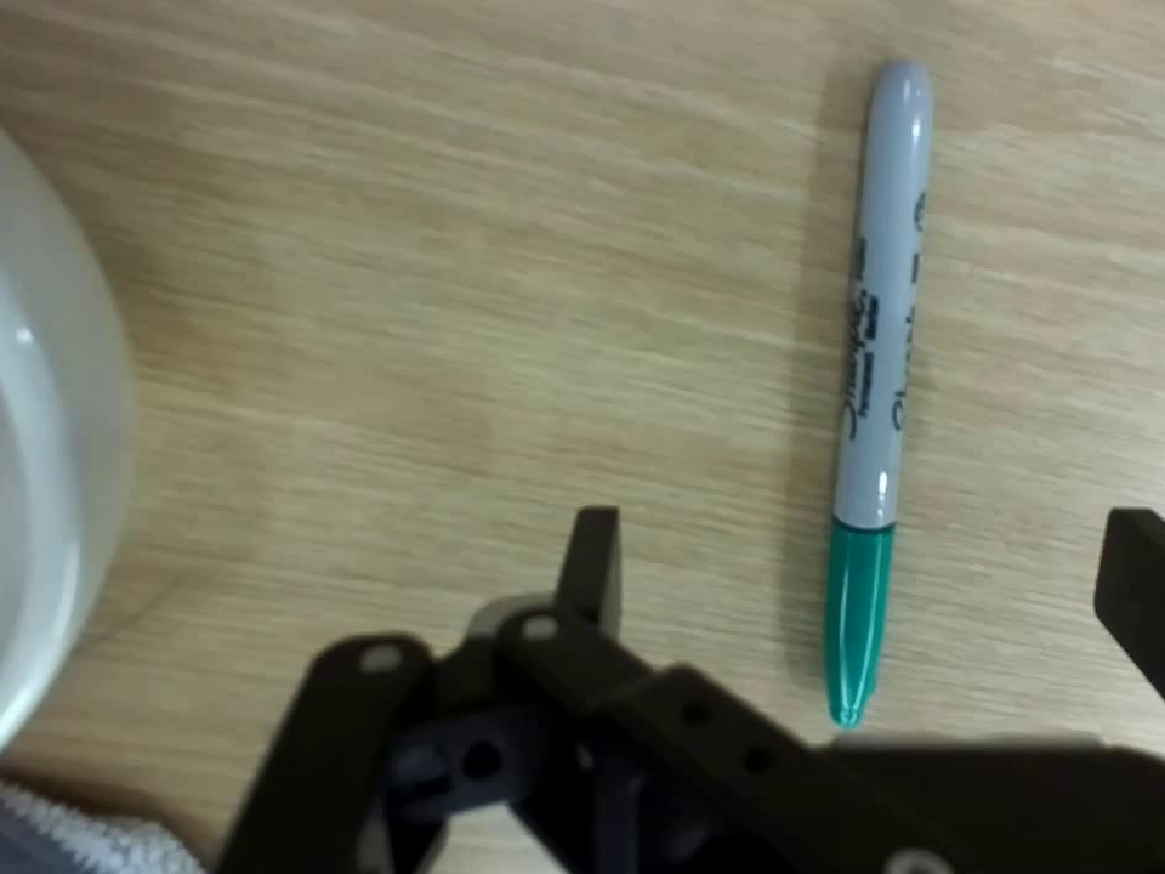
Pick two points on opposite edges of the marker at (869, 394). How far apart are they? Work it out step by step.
Real span ~ 1.1 cm
Edges: (845, 392), (906, 397)
Span in the image = sqrt((906 - 845)**2 + (397 - 392)**2) = 61 px
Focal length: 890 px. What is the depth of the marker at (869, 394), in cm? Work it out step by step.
Depth = focal length * real span / span in the image = 890 * 1.1 / 61 = 16.0 cm
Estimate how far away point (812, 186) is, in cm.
15.6
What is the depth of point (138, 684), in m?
0.183
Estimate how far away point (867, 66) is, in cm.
15.0
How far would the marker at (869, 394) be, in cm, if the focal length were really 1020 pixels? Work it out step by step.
Depth = focal length * real span / span in the image = 1020 * 1.1 / 61 = 18.4 cm
